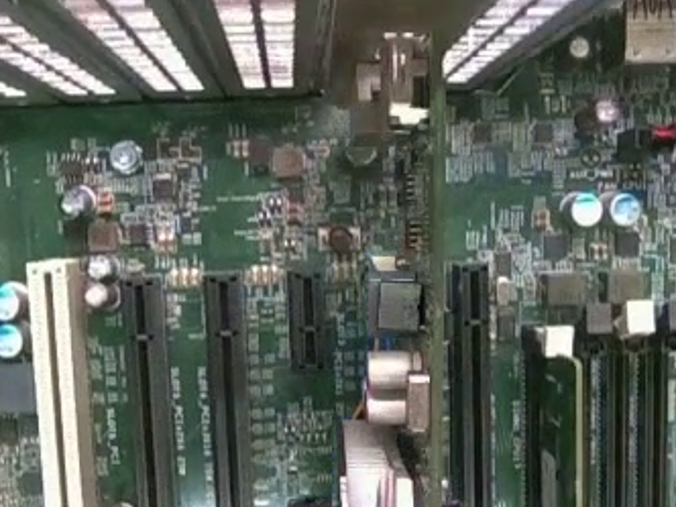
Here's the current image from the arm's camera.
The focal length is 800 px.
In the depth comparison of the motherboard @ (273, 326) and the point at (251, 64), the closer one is the point at (251, 64).
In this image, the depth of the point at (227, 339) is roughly 20 centimeters.
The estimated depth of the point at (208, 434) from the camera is 20 centimeters.
